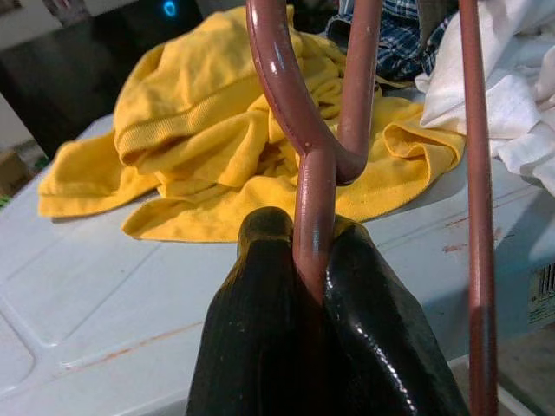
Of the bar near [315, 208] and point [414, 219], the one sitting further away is point [414, 219].
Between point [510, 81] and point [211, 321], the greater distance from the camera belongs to point [510, 81].
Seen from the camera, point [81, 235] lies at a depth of 27.4 centimeters.
